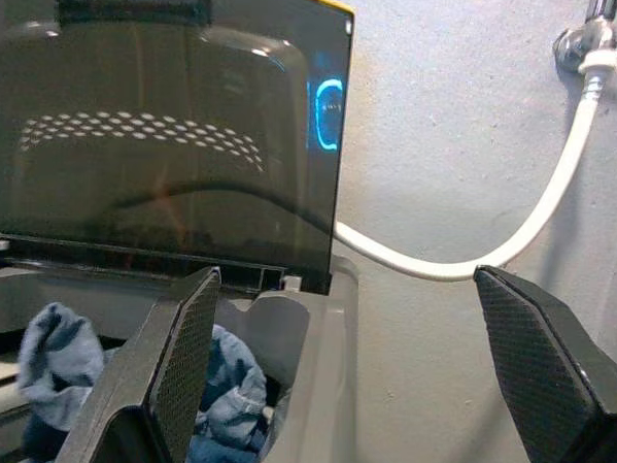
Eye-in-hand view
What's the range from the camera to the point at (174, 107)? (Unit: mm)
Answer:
~420 mm.
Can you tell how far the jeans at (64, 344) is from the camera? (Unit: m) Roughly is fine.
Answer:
~0.41 m.
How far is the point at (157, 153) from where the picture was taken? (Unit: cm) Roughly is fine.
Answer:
~44 cm.
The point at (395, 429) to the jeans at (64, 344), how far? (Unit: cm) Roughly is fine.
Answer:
~49 cm.
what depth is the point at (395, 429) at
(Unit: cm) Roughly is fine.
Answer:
~66 cm.
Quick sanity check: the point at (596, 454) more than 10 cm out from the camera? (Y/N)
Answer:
N.
